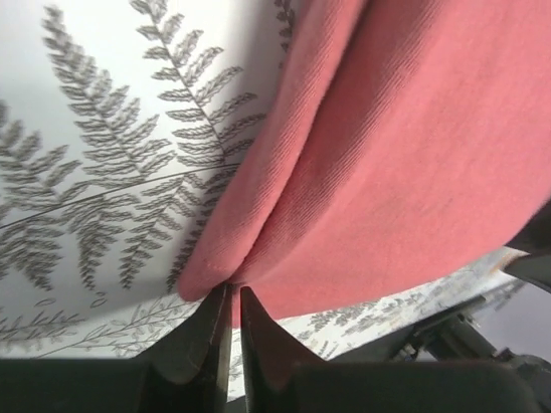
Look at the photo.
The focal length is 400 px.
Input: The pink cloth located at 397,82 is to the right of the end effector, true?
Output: yes
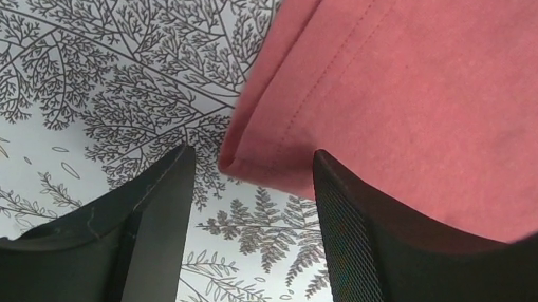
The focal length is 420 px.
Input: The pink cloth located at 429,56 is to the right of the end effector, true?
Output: yes
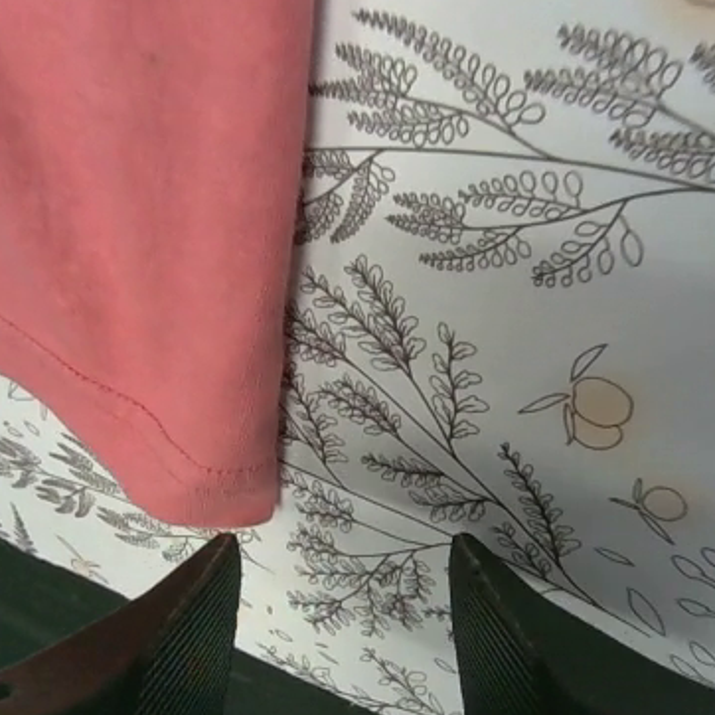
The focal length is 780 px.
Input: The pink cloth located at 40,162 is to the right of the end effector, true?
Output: no
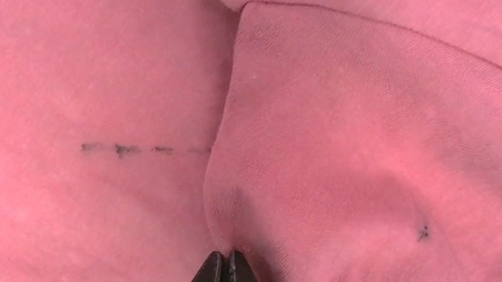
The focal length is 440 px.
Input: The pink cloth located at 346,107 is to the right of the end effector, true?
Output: yes
